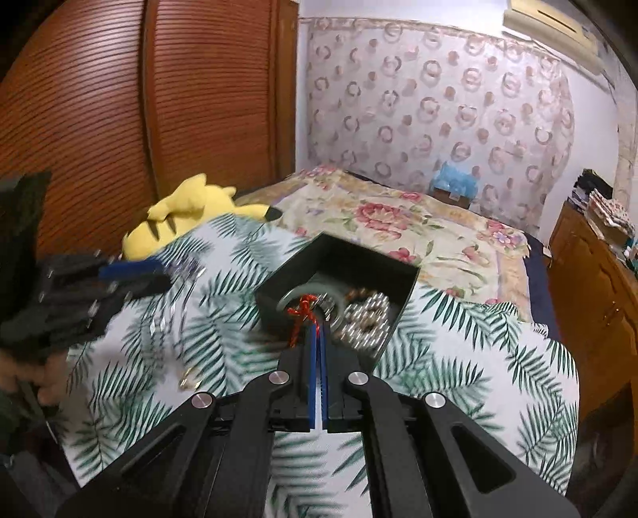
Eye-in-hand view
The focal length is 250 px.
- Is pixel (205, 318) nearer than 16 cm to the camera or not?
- No
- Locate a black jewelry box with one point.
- (361, 259)
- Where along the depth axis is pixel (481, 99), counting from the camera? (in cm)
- Approx. 118.1 cm
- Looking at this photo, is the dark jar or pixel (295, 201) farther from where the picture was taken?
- No dark jar in view
